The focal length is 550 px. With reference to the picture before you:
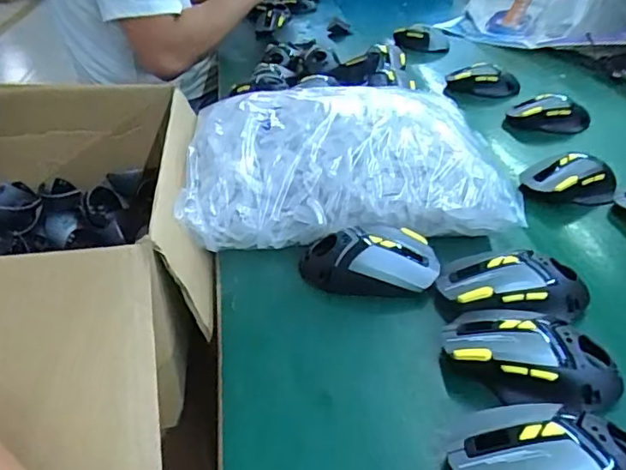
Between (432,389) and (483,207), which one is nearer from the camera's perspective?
(432,389)

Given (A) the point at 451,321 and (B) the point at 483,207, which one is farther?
(B) the point at 483,207

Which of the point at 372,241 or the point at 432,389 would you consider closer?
the point at 432,389

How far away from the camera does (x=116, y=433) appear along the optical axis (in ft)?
1.24

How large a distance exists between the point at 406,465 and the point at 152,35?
914 mm

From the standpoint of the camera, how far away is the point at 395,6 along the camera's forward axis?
4.841 feet

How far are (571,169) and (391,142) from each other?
0.713ft

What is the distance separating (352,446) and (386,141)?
28.6cm

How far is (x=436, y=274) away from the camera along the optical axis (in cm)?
46.8

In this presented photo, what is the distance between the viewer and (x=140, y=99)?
66.0 centimetres

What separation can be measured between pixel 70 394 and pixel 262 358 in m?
0.14

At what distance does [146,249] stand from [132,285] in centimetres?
2.7

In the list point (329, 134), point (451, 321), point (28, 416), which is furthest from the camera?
point (329, 134)

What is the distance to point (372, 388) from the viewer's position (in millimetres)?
388

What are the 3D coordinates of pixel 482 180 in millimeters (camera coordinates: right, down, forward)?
(154, -49, 501)

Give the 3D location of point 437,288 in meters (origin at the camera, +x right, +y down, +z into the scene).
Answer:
(0.104, 0.045, 0.461)

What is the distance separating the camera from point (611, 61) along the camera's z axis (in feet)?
3.20

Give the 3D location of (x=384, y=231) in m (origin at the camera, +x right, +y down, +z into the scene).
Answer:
(0.065, -0.004, 0.500)

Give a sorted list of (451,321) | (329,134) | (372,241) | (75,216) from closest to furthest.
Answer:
(451,321) → (372,241) → (329,134) → (75,216)

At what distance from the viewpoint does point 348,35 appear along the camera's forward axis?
1123 millimetres

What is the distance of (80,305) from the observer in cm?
38.8

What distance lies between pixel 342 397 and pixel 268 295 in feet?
0.43

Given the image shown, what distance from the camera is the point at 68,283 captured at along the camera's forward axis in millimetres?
388
